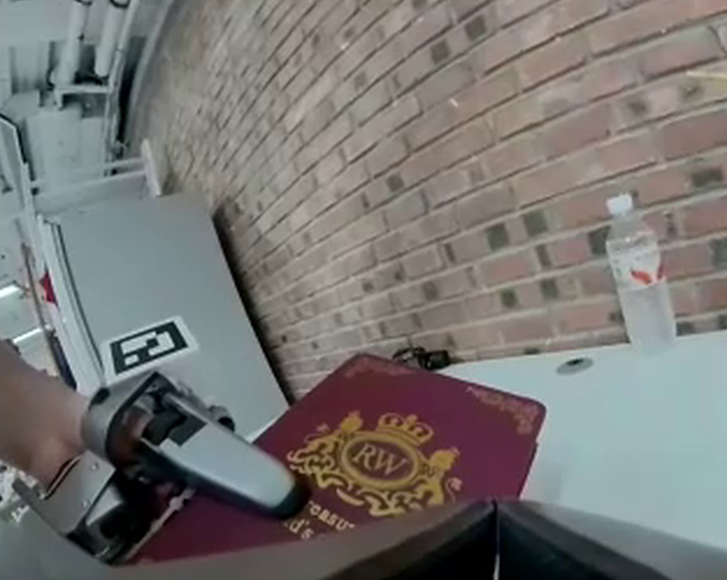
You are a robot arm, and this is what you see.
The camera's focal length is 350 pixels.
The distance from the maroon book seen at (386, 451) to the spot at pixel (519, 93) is 55.8cm.
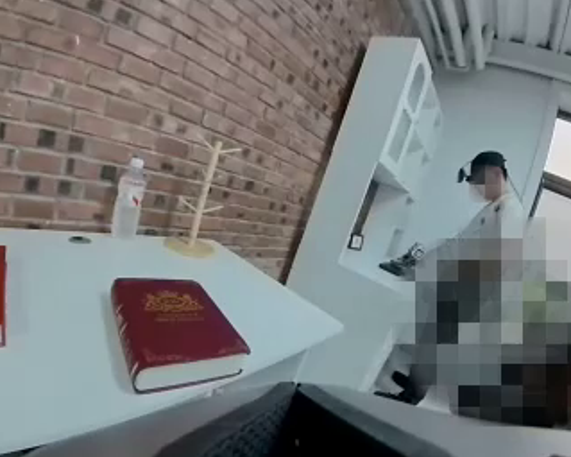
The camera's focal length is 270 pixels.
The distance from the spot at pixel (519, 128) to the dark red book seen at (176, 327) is 263.4cm.
